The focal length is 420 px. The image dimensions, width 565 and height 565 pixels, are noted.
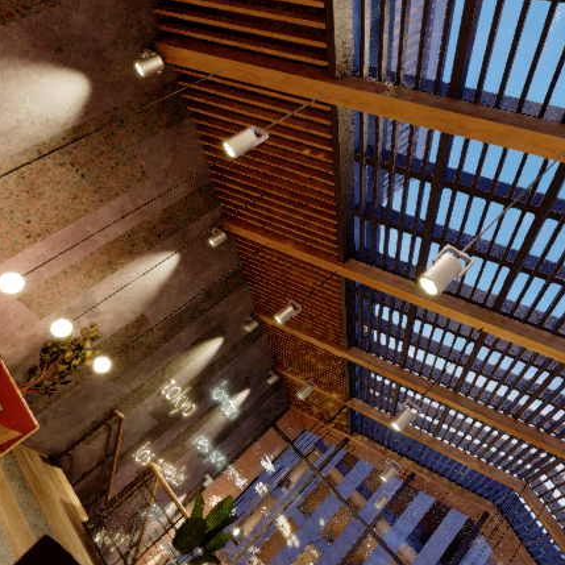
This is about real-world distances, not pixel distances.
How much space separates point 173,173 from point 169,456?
274 inches

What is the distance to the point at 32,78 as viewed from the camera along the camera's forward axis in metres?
4.18

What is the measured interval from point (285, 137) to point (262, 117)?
32cm

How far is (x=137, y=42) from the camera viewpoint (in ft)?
14.9

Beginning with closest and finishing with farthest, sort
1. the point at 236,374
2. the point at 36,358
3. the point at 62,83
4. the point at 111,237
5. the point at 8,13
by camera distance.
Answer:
the point at 8,13, the point at 62,83, the point at 111,237, the point at 36,358, the point at 236,374

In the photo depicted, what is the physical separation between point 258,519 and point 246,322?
26539 mm

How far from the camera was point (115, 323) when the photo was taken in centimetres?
662

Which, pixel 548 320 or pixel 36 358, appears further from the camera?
pixel 36 358

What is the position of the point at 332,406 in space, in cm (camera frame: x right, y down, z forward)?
(141, 331, 1131)

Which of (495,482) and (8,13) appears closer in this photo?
(8,13)

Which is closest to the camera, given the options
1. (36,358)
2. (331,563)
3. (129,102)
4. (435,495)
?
(129,102)

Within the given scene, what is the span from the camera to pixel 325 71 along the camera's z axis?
12.7 ft

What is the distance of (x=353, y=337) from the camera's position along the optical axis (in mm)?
7903

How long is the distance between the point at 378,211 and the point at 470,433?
5880 mm

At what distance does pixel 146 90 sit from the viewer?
488 centimetres

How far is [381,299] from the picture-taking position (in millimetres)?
6309

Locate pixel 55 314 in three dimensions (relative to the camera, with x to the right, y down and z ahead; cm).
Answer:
(-286, 40, 586)

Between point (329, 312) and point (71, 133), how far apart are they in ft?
14.9

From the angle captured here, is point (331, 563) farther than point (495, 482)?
Yes

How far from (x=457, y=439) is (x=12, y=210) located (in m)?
9.27

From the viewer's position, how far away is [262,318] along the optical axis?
8916 mm

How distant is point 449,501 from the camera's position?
13.0 m

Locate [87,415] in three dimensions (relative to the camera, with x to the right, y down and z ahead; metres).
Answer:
(-3.11, 2.16, 7.41)
